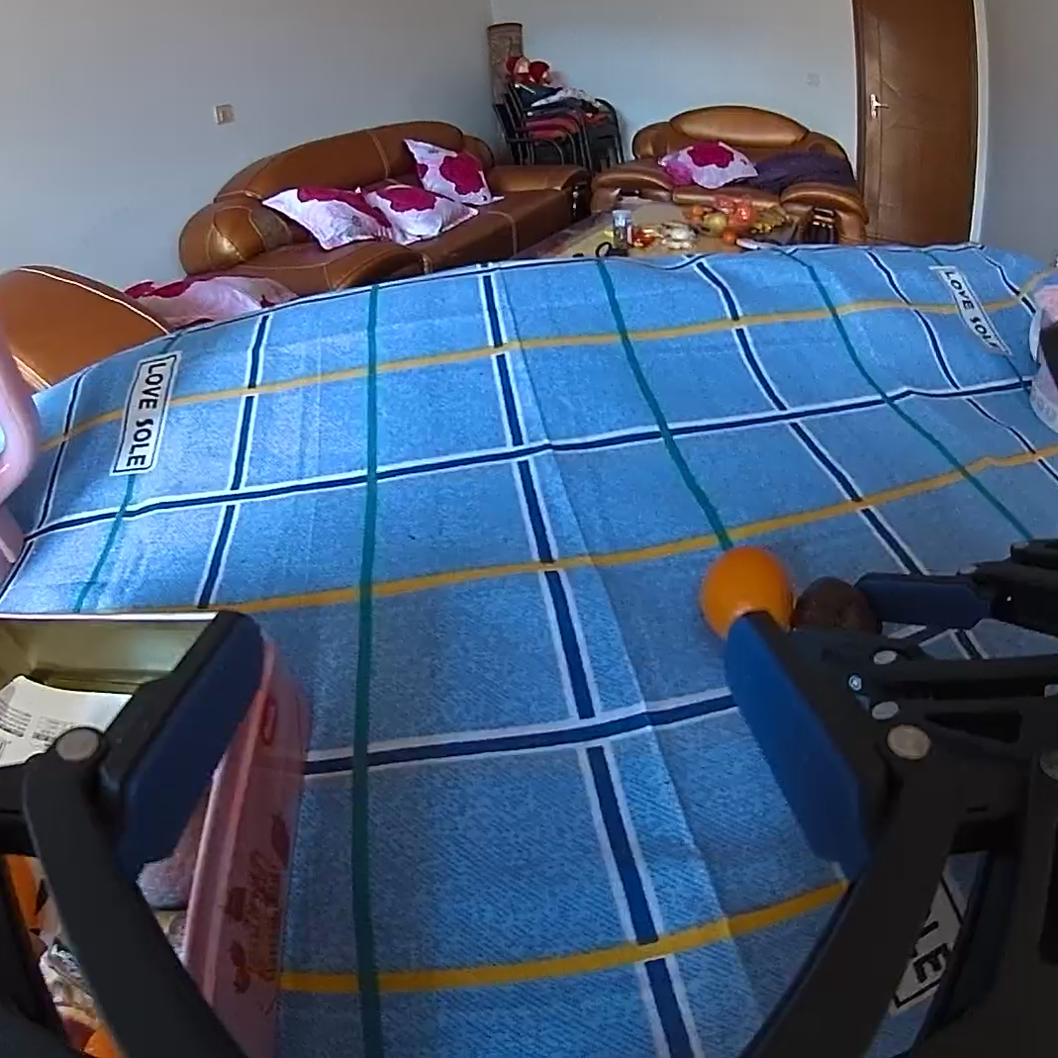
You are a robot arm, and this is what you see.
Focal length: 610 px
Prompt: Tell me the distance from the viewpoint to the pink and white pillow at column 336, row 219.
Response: 205.9 cm

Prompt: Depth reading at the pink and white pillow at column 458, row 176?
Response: 284.3 cm

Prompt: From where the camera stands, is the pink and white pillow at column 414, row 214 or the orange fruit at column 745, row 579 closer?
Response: The orange fruit

